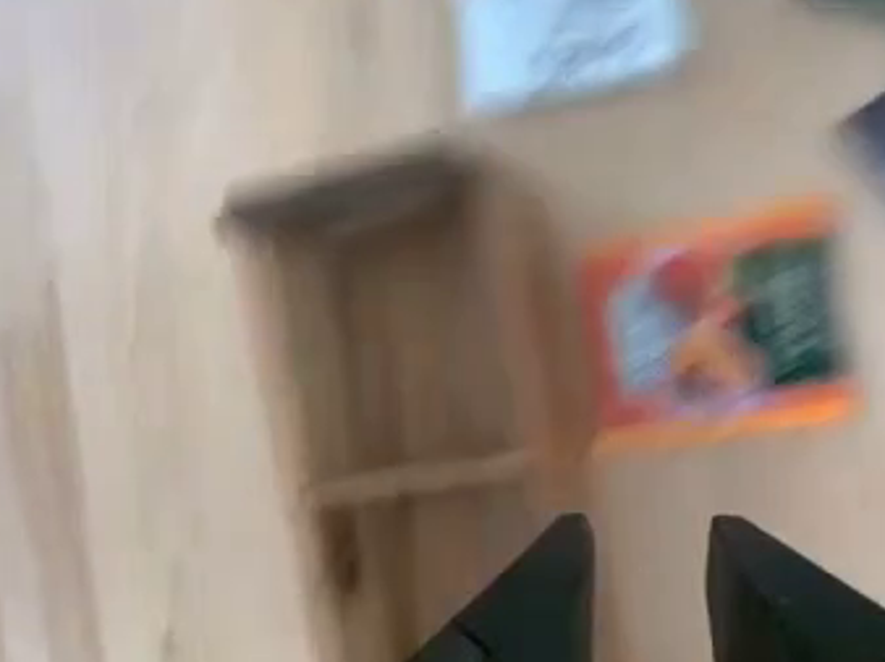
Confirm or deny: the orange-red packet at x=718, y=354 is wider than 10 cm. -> Nope.
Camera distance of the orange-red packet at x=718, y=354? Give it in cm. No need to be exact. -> About 25 cm from the camera.
